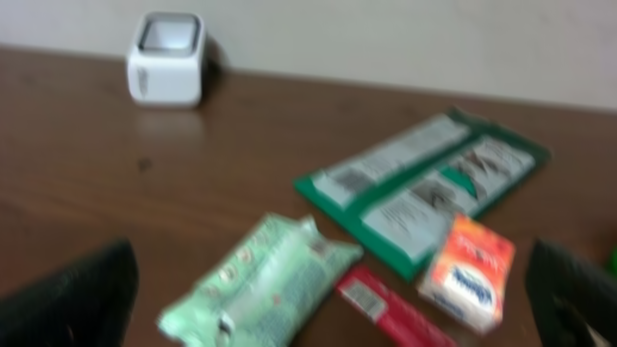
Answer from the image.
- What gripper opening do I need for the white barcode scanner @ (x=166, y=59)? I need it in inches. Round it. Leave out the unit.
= 4
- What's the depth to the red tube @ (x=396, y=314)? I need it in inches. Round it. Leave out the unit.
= 10
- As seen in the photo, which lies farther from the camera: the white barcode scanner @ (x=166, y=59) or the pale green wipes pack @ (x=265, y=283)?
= white barcode scanner
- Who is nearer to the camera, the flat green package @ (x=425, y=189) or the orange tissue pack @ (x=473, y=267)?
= orange tissue pack
